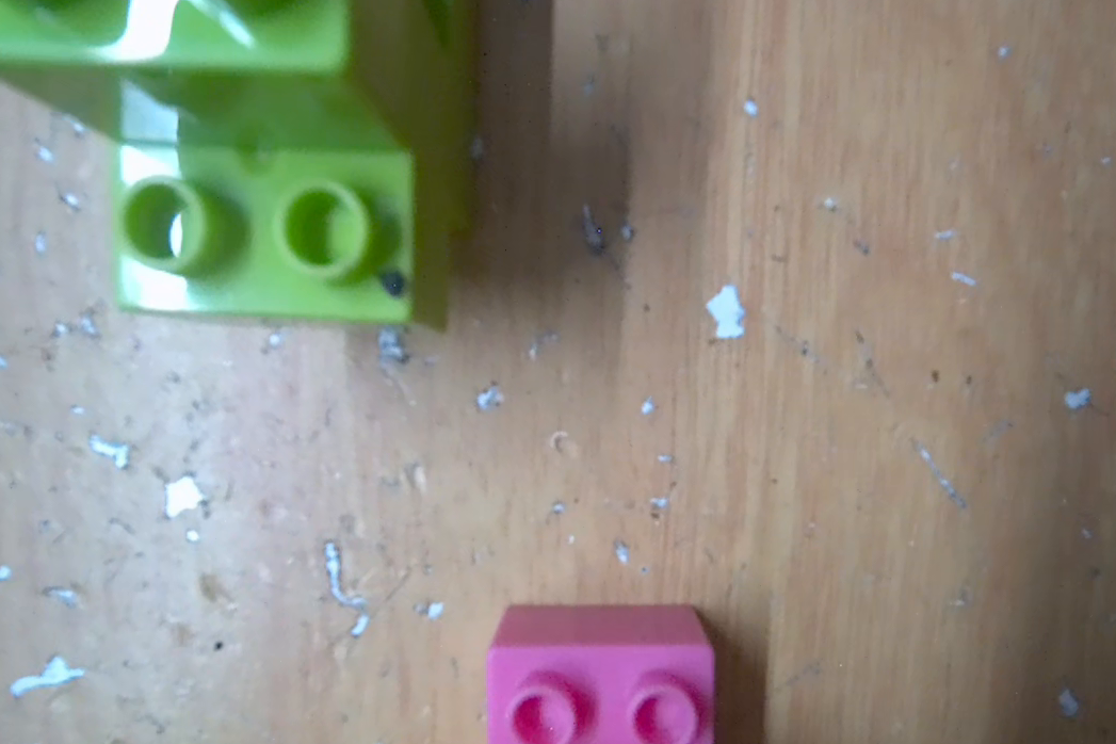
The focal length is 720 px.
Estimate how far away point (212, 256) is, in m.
0.07
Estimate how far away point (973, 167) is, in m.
0.11
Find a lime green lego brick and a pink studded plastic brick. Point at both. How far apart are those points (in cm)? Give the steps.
Lime green lego brick: pixel (312, 236), depth ~ 7.3 cm
Pink studded plastic brick: pixel (597, 676), depth ~ 9.5 cm
Gap across the image ~ 5.6 cm
Depth gap = 9.5 - 7.3 = 2.2 cm
Distance = sqrt(gap across the image**2 + depth gap**2) = sqrt(5.6**2 + 2.2**2) = 6.0 cm
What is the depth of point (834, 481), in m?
0.12
